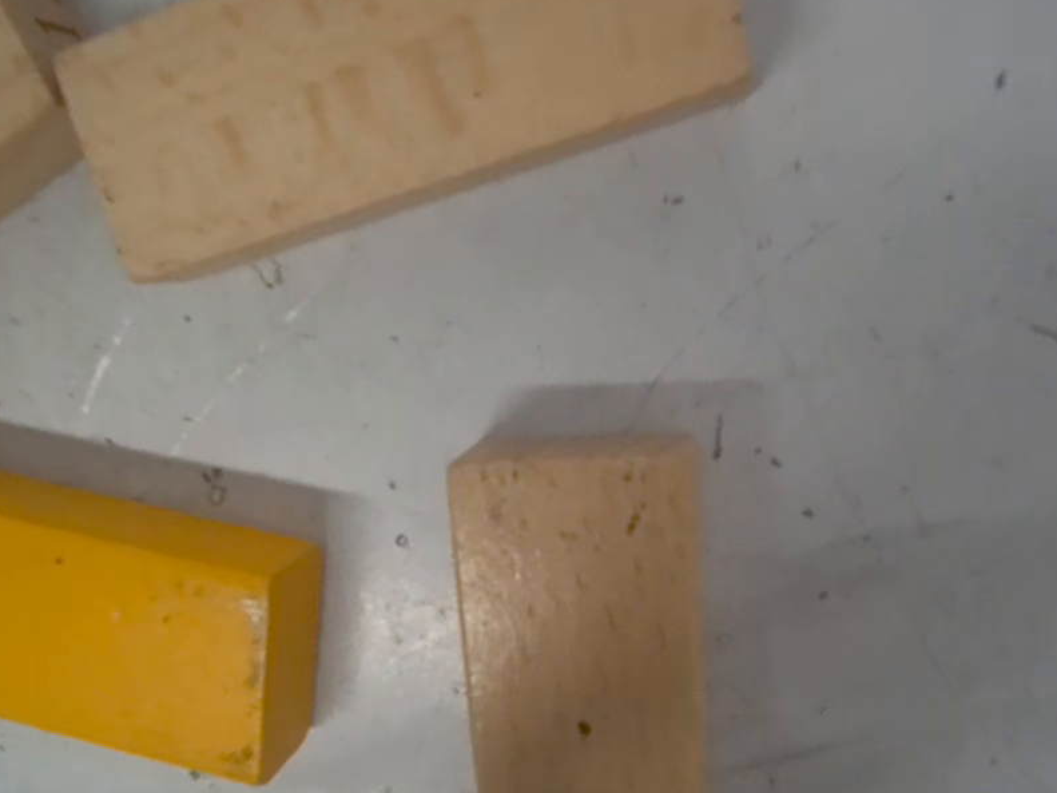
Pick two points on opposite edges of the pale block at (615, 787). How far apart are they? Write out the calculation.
Physical size ≈ 2.9 cm
Opposite edges: (477, 791), (707, 785)
Size in pixels = √((707 - 477)² + (791 - 785)²) = 230 px
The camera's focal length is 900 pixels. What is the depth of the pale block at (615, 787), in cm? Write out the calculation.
Distance from the camera = focal length · physical size / size in pixels = 900 · 2.9 / 230 = 11.3 cm
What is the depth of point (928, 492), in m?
0.11
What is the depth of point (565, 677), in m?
0.11
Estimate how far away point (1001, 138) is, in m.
0.10
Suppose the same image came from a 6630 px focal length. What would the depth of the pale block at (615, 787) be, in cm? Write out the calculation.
Distance from the camera = focal length · physical size / size in pixels = 6630 · 2.9 / 230 = 83.6 cm
